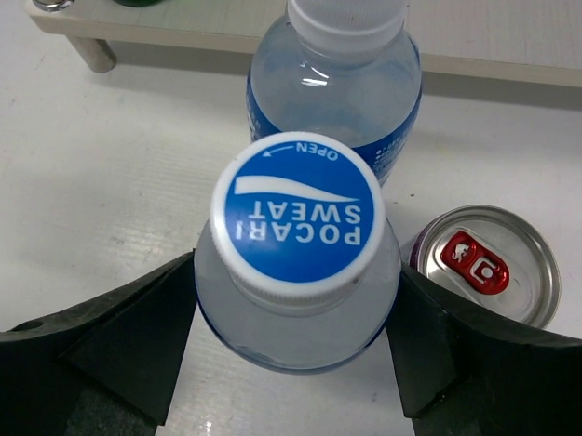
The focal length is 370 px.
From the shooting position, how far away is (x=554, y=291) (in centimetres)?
12.8

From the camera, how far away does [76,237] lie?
0.901 ft

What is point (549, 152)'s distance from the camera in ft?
0.941

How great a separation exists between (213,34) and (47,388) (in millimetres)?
241

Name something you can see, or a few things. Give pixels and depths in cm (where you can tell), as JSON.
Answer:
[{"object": "clear Pocari Sweat bottle", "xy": [298, 230]}, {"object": "red-tab can", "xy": [486, 262], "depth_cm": 13.1}]

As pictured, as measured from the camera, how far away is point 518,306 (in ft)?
0.419

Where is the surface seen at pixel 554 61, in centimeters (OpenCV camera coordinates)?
(17.5, -10.4, 23.6)

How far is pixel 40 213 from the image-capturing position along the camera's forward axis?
28.1 centimetres

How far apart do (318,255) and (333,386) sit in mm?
195

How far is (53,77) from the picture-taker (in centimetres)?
31.8

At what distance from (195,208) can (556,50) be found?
27.5 cm

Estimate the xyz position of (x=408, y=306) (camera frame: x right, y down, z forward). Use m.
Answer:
(0.035, 0.026, 0.107)

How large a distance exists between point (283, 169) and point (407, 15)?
22.6cm

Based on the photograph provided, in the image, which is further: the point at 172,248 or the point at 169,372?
the point at 172,248

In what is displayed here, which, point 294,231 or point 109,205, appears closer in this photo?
point 294,231

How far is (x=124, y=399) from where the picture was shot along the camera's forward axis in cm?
9.1

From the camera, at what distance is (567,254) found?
0.263 m

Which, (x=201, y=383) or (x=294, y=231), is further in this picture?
(x=201, y=383)
